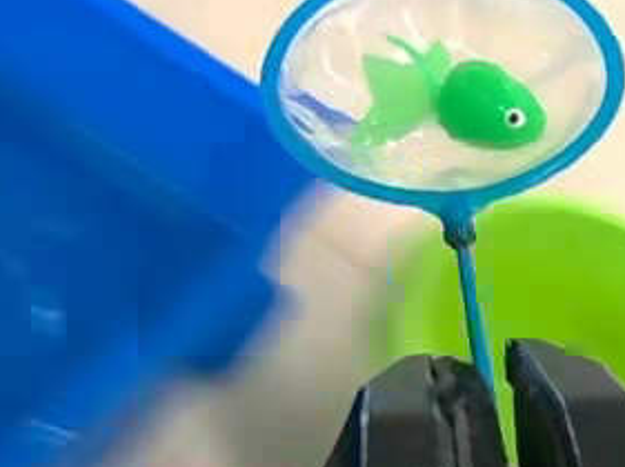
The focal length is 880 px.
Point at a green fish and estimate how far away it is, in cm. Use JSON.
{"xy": [454, 101], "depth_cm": 17.2}
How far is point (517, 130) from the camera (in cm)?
17.8
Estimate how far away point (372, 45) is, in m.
0.170
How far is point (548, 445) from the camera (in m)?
0.071
